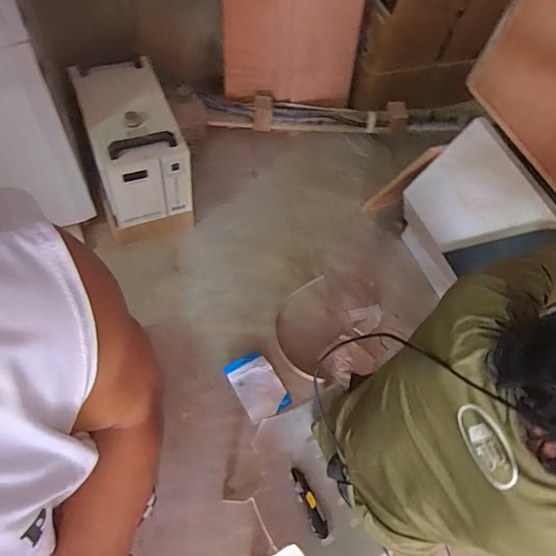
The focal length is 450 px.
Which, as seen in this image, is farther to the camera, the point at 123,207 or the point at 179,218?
the point at 179,218

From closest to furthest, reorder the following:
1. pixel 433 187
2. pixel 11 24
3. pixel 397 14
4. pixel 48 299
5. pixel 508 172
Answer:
1. pixel 48 299
2. pixel 11 24
3. pixel 508 172
4. pixel 433 187
5. pixel 397 14

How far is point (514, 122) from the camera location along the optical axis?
4.100 feet

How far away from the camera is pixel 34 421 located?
0.724 feet

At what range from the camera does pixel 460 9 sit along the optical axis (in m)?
1.812

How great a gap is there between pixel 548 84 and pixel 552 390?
40.64 inches

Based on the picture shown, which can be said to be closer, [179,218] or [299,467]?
[299,467]

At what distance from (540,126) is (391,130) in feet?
3.049

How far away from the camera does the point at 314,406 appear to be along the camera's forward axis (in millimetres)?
1112

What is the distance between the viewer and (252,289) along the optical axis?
174.6cm

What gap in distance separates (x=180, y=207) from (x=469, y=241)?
1006mm

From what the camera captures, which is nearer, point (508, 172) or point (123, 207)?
point (508, 172)

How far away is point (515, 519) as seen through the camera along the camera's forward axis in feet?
1.774

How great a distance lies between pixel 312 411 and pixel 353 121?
4.635ft

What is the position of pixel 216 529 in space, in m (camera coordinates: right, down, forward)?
(-0.176, 0.722, 1.296)

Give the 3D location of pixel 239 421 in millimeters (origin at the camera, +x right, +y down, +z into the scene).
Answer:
(-130, 478, 1506)

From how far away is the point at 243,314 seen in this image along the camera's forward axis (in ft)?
5.597

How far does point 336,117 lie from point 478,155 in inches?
32.18

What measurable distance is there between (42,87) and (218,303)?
898 mm

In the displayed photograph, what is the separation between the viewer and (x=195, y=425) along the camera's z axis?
4.884 feet

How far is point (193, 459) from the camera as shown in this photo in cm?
142.6

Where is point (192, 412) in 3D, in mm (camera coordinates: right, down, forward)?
(-287, 453, 1514)

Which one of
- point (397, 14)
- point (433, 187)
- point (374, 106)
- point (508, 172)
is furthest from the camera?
point (374, 106)
